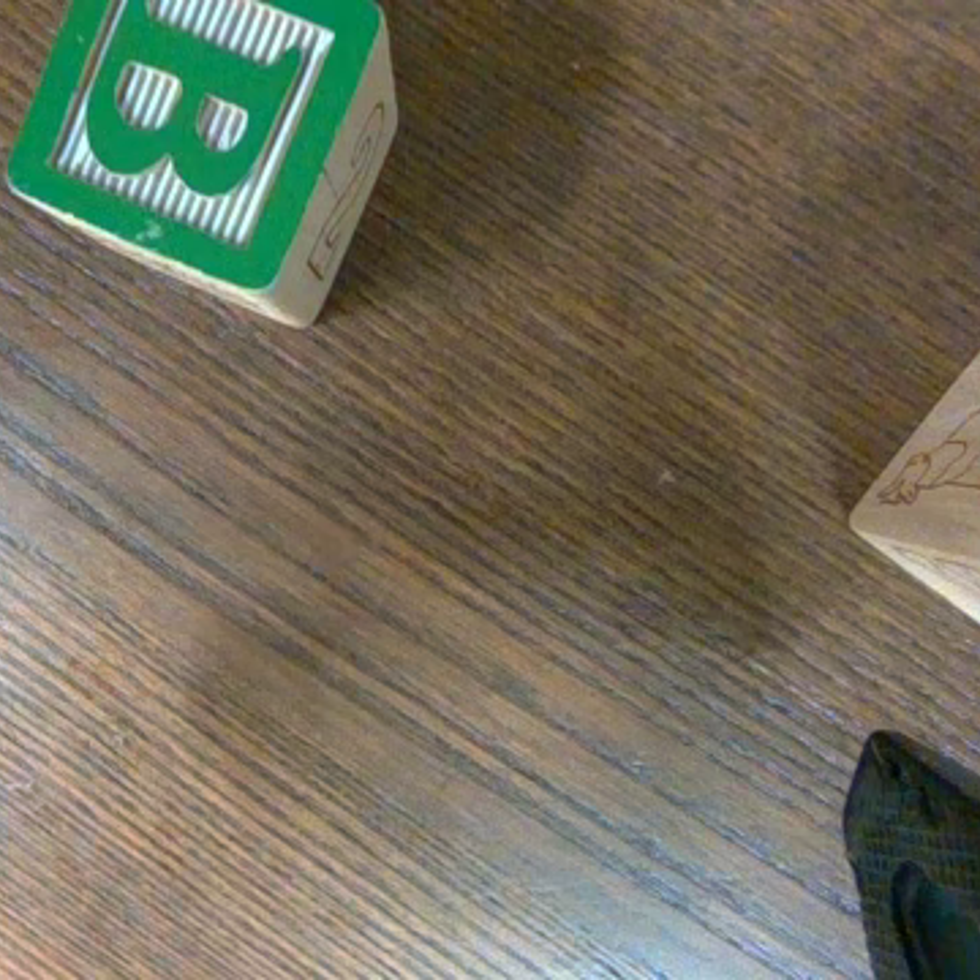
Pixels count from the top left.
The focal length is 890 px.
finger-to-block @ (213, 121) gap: 72 millimeters
